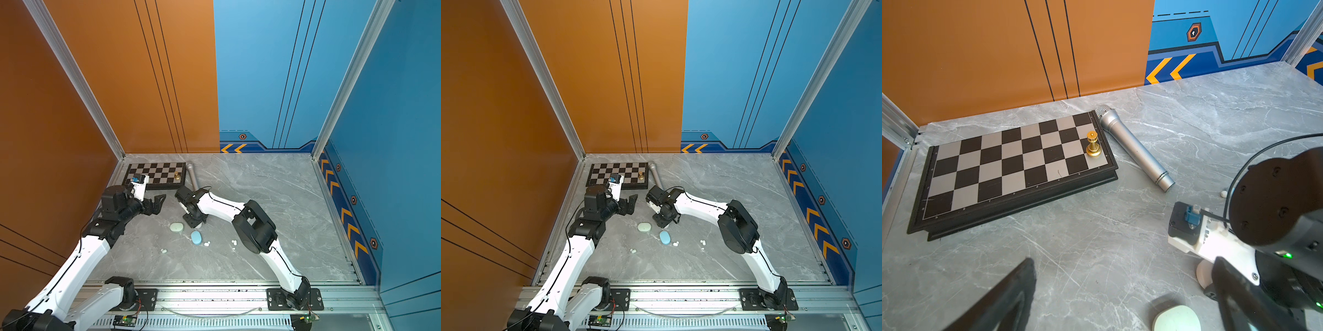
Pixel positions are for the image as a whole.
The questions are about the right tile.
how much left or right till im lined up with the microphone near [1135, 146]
2.6 cm to the right

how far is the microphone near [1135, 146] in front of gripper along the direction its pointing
approx. 28.7 cm

